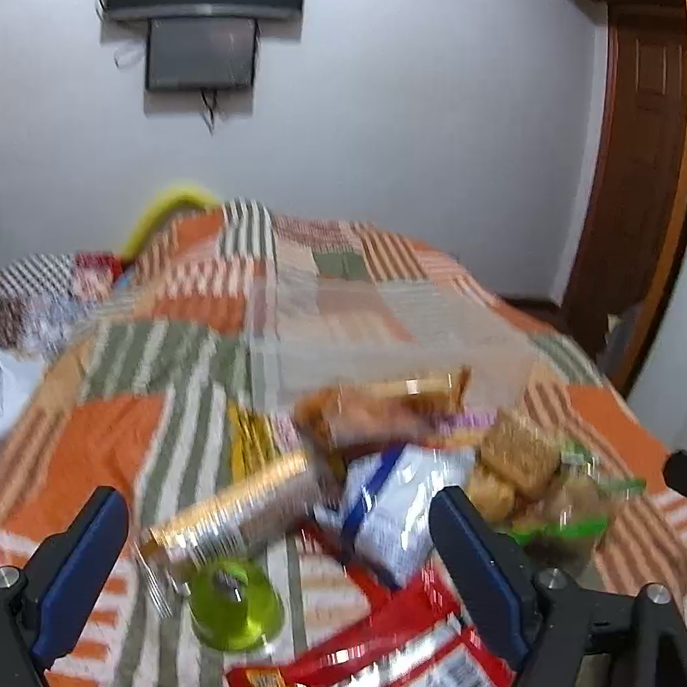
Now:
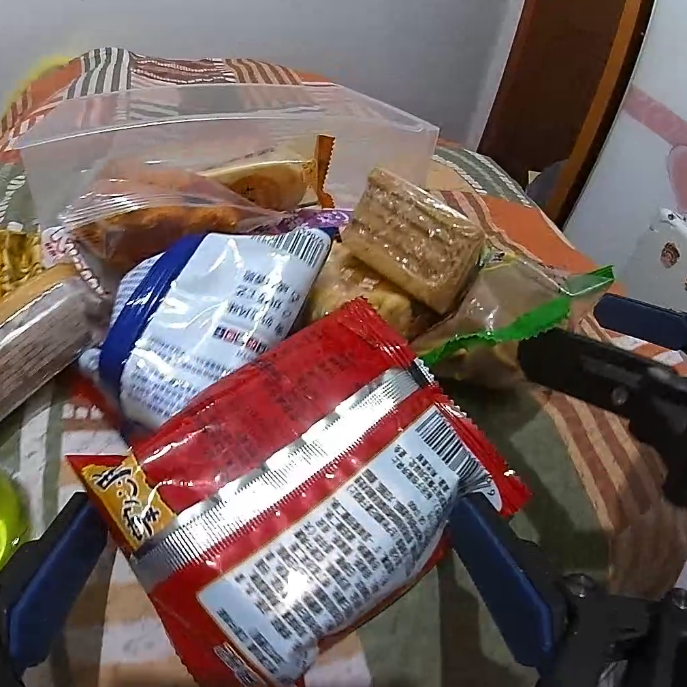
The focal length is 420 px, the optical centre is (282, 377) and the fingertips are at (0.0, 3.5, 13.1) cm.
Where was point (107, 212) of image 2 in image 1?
[343, 426]
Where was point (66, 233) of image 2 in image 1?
[287, 418]
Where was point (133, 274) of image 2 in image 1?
[359, 467]
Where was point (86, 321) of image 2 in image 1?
[317, 487]
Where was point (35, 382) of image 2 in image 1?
[284, 523]
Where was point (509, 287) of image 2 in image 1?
[577, 496]
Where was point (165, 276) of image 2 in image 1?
[386, 475]
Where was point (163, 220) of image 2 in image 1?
[377, 434]
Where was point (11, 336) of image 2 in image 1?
[276, 495]
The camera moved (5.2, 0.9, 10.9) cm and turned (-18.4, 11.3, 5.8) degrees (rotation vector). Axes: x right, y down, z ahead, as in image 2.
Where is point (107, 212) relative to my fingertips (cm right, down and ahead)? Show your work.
In image 1: (343, 426)
Lens distortion: too large to triangulate
Depth ≈ 14.4 cm
Right of the camera ≈ -6.8 cm
Down from the camera ≈ -6.4 cm
Offset = (right, down, depth) - fingertips = (-6.8, -6.4, 14.4) - (0.0, 3.5, 13.1) = (-6.8, -9.9, 1.3) cm
Between the fingers? no
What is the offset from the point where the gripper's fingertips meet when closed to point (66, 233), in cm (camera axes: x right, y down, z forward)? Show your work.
In image 1: (287, 418)
Lens distortion: too large to triangulate
Depth ≈ 18.5 cm
Right of the camera ≈ -11.0 cm
Down from the camera ≈ -7.4 cm
Offset = (right, down, depth) - fingertips = (-11.0, -7.4, 18.5) - (0.0, 3.5, 13.1) = (-11.0, -10.9, 5.4) cm
Between the fingers? no
